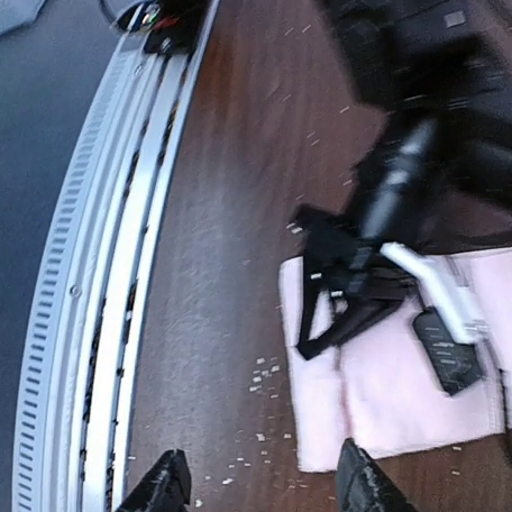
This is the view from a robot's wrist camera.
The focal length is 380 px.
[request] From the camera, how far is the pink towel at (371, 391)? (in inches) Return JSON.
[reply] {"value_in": 11.0}
